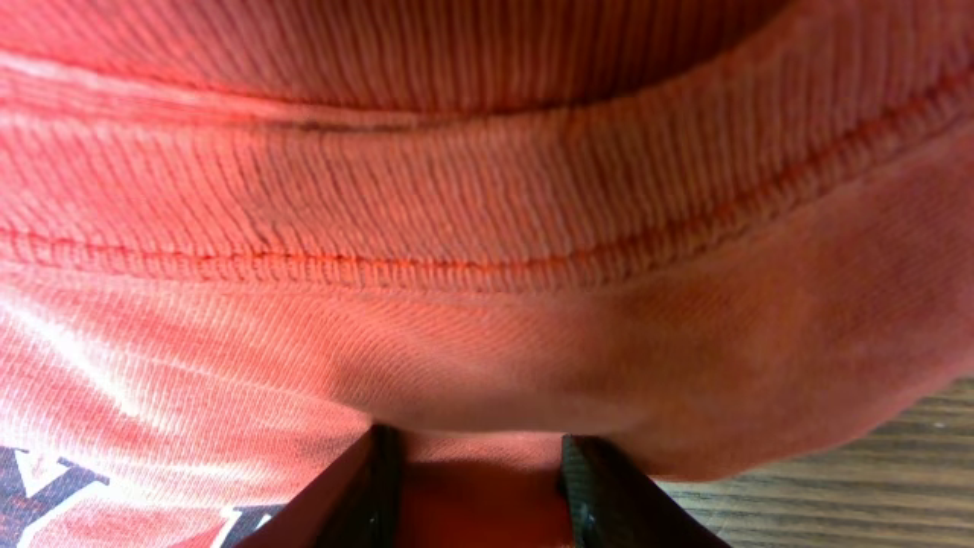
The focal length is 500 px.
What's the lateral misalignment of the cloth @ <498, 226> relative to the jaws?
Right: 0.2cm
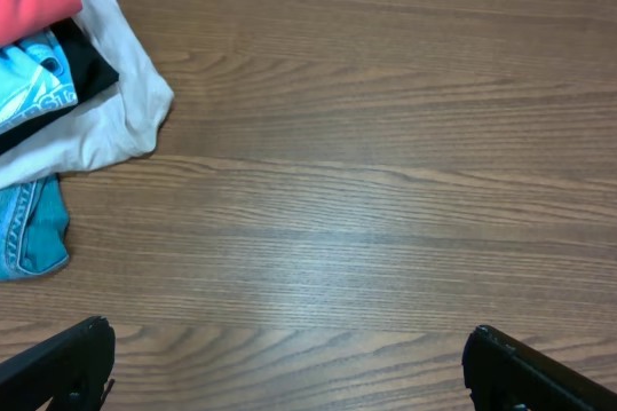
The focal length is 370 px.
What's the lateral misalignment of the cloth @ <5, 91> relative to the jaws?
a. left: 19.8cm
b. right: 19.8cm
a. left: 19.8cm
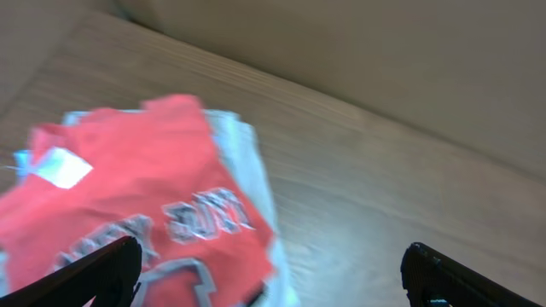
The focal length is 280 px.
What's the lateral misalignment of the cloth @ <152, 195> relative to the jaws?
a. right: 10.5cm
b. left: 10.5cm
b. left: 10.5cm
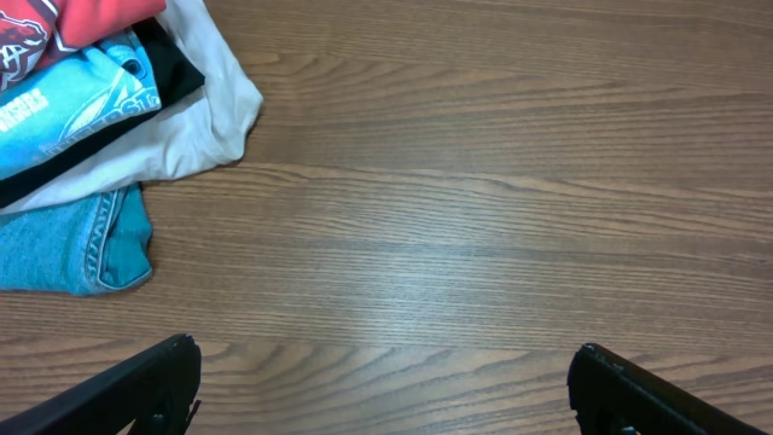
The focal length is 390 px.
What's the lateral misalignment of the cloth @ <85, 94> relative to the jaws?
a. right: 19.7cm
b. left: 19.7cm
b. left: 19.7cm
